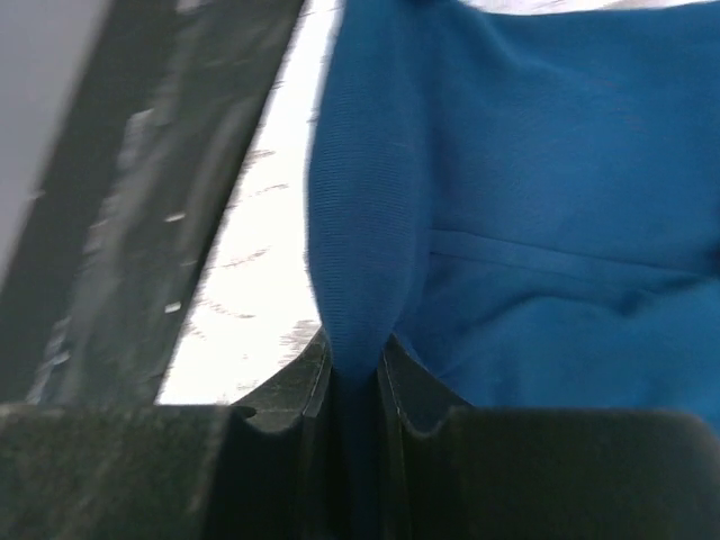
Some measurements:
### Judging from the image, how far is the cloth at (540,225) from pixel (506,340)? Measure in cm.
Going straight from the cloth at (540,225) to pixel (506,340) covers 5 centimetres.

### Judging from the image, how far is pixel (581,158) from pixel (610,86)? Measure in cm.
Going straight from pixel (581,158) to pixel (610,86) covers 3 centimetres.

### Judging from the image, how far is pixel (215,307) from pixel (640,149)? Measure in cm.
Going straight from pixel (215,307) to pixel (640,149) covers 22 centimetres.

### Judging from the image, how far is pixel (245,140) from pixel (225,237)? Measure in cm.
Going straight from pixel (245,140) to pixel (225,237) covers 6 centimetres.

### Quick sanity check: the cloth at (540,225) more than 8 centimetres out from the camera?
yes

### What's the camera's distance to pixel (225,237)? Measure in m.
Looking through the camera, pixel (225,237) is about 0.24 metres away.

